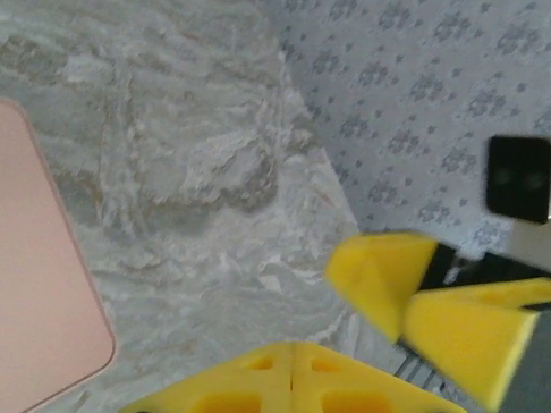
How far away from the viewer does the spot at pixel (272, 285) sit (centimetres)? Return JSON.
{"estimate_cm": 51.3}

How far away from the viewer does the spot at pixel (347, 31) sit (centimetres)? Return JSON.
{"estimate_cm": 69.4}

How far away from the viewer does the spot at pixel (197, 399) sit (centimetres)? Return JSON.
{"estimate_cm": 6.9}

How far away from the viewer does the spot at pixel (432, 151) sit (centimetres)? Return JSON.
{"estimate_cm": 65.6}

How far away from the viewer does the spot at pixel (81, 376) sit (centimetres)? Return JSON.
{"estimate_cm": 25.3}

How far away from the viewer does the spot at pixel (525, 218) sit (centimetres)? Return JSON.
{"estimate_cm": 20.9}

